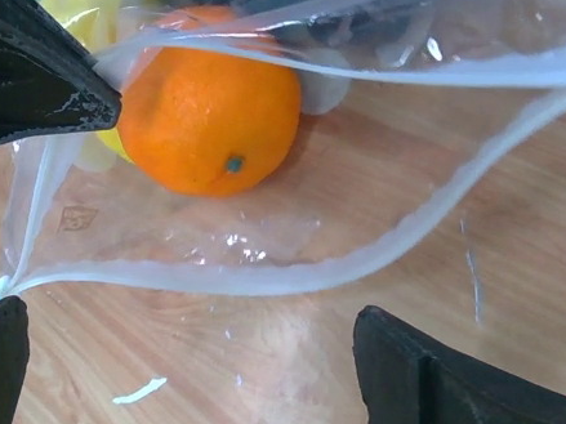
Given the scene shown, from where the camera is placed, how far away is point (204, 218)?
0.26 meters

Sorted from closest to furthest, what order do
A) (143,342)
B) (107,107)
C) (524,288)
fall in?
(107,107)
(524,288)
(143,342)

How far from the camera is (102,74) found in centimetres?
16.5

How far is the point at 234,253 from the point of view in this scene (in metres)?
0.25

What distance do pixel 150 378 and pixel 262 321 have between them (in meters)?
0.07

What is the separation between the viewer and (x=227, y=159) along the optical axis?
0.20 meters

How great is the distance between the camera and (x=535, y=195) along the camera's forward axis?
211 mm

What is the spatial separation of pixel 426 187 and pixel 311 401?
0.320ft

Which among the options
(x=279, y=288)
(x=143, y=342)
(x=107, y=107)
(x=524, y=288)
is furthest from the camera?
(x=143, y=342)

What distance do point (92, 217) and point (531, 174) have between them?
20.8cm

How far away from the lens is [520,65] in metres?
0.15

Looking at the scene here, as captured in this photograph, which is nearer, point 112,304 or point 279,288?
point 279,288

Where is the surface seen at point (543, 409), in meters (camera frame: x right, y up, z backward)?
(0.035, -0.027, -0.079)

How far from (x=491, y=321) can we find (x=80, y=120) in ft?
0.52

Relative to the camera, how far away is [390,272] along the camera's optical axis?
22.5 cm

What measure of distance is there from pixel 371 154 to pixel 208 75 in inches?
3.16

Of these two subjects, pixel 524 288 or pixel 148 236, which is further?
pixel 148 236

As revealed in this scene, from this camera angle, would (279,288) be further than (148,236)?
No

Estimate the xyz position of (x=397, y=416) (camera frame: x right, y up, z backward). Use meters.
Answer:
(0.023, -0.042, -0.113)

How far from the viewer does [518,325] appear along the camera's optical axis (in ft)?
0.67

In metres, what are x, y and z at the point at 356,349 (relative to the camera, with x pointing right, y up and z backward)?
(0.019, -0.036, -0.147)

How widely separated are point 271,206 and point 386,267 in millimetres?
58

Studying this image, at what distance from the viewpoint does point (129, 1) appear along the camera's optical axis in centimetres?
22.4
